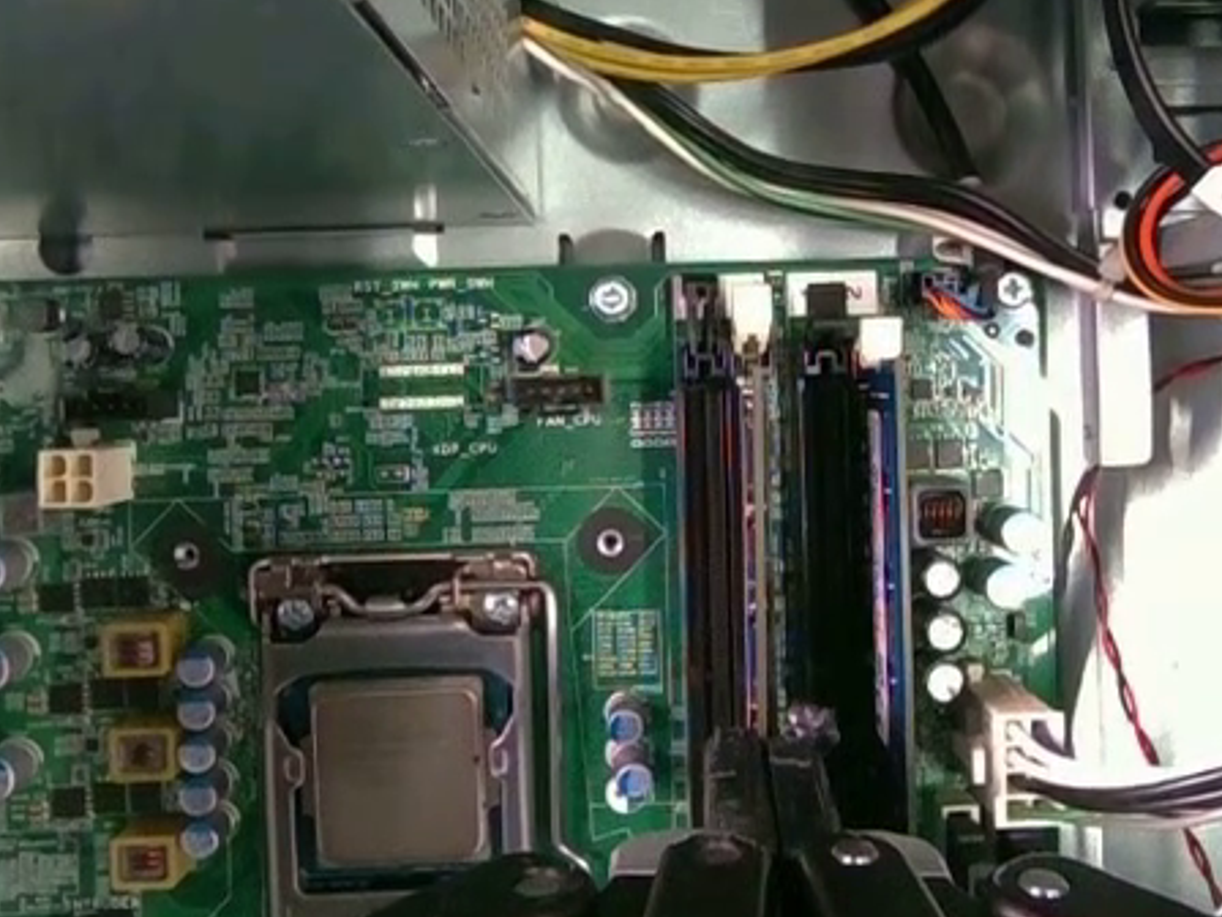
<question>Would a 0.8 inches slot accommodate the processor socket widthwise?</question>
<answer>No.</answer>
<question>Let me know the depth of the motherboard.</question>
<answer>The depth of the motherboard is 7.6 inches.</answer>
